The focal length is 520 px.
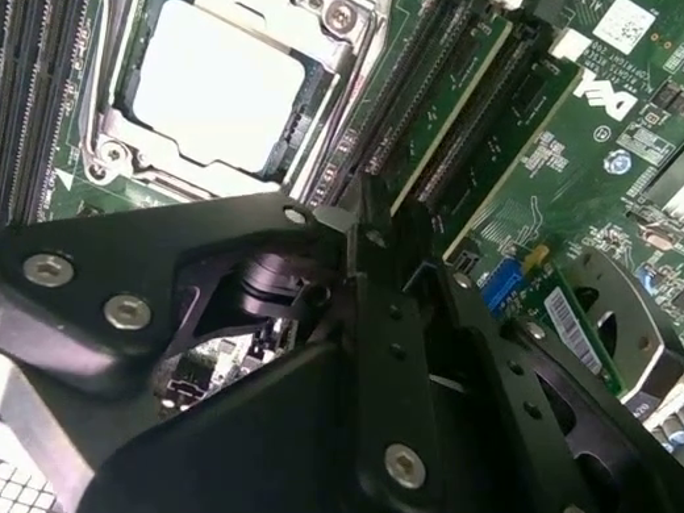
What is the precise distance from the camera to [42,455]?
0.07 metres

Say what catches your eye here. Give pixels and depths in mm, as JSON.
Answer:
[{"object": "metal-framed processor socket", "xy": [222, 80], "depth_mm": 149}]

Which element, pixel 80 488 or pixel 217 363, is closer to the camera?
pixel 80 488

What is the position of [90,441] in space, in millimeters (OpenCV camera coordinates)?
(-31, 23, 65)

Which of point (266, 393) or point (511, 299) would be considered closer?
point (266, 393)

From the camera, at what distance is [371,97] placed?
0.15 meters

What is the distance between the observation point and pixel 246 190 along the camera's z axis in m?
0.17

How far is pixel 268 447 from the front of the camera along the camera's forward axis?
0.224 feet

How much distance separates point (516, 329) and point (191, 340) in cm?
7.1

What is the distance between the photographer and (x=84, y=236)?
0.08m

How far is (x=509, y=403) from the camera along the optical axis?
0.09 meters

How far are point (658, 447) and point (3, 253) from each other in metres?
0.12

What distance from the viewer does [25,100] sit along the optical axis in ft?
0.53

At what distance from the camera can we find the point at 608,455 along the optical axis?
9.8 cm

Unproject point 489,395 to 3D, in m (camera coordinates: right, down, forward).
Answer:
(0.025, 0.023, 0.089)

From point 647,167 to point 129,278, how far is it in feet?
0.52

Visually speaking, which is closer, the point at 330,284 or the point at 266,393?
the point at 266,393

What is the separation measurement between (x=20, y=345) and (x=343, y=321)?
2.00 inches
